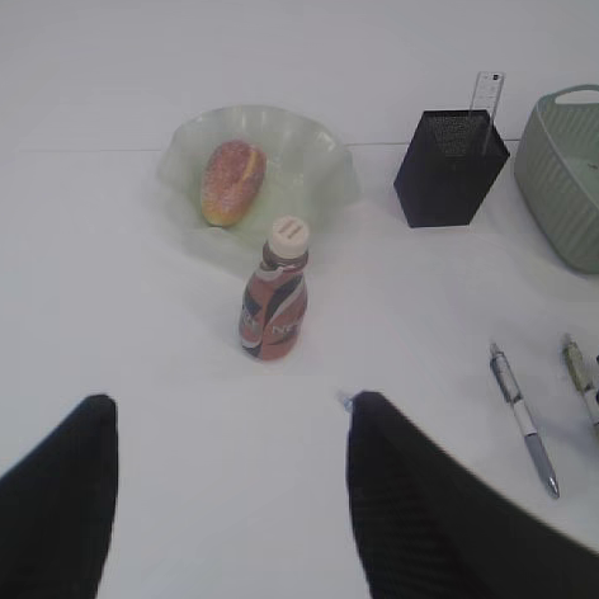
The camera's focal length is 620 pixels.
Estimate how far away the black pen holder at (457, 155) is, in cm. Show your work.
True span ≈ 13.1 cm
Edge pixels: (427, 226), (475, 110)
Span in the image = √((475 - 427)² + (226 - 110)²) = 126 px
Distance = focal length × true span / span in the image = 620 × 13.1 / 126 = 64.5 cm
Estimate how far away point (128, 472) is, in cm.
53.0
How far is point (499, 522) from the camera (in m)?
0.076
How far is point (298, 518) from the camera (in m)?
0.515
